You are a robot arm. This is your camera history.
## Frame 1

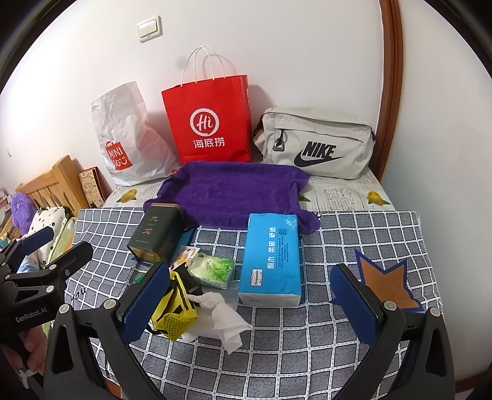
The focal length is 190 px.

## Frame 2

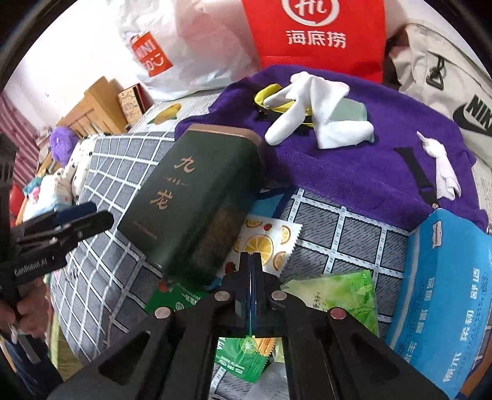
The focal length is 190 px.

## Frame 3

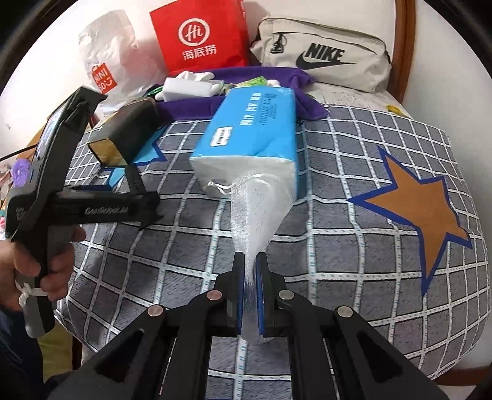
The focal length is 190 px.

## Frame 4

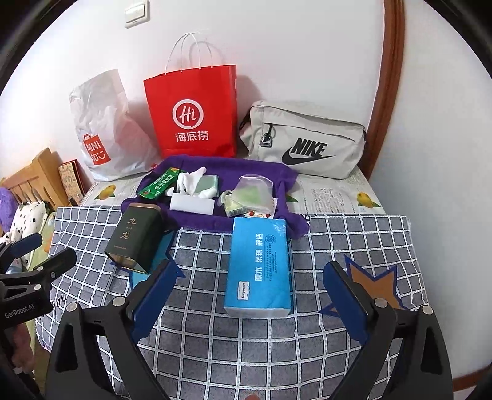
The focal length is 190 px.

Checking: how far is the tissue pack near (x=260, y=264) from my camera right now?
I'd estimate 258 mm.
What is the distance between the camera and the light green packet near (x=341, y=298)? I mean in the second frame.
Looks like 102 mm.
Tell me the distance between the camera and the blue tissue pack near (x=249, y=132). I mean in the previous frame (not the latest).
Depth: 151 mm.
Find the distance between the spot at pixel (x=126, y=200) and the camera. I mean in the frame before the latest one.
Roughly 129 mm from the viewpoint.
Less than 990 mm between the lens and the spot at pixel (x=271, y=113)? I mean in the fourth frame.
yes
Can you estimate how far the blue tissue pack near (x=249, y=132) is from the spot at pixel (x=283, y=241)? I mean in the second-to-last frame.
About 96 mm apart.
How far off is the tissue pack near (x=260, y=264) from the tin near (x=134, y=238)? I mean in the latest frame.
Around 215 mm.
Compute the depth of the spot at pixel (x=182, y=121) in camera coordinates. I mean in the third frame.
It's 292 mm away.
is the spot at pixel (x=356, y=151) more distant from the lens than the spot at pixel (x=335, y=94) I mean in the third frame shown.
no
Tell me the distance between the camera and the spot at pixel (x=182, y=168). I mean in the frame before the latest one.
224 mm from the camera.
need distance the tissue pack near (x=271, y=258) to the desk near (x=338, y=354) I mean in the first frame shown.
Just about 184 mm.
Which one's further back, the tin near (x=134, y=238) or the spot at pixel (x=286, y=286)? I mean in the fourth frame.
The tin near (x=134, y=238) is the farther one.
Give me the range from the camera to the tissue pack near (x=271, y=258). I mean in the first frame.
About 274 mm from the camera.
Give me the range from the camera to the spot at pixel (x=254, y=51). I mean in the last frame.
405 mm.
